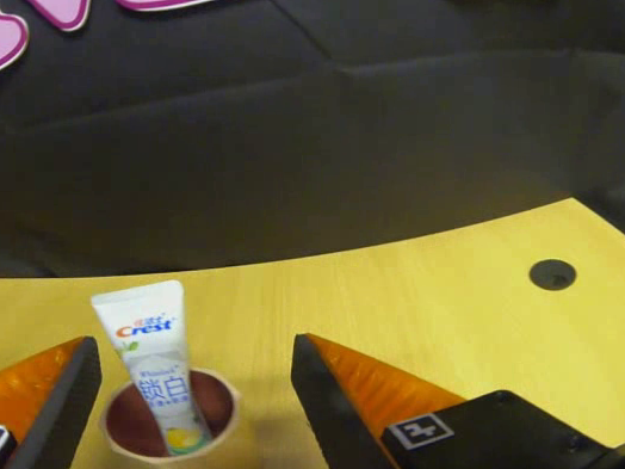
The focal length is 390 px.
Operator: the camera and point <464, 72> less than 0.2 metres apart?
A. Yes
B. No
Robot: B.
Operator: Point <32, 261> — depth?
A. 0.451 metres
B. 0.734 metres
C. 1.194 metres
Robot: A.
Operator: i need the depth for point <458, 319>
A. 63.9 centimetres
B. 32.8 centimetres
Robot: B.
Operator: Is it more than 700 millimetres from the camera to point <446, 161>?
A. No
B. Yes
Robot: A.
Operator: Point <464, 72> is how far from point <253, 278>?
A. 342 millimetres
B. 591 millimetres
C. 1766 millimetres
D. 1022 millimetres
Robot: A.
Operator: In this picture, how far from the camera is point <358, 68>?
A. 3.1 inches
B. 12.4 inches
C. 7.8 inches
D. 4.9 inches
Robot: B.
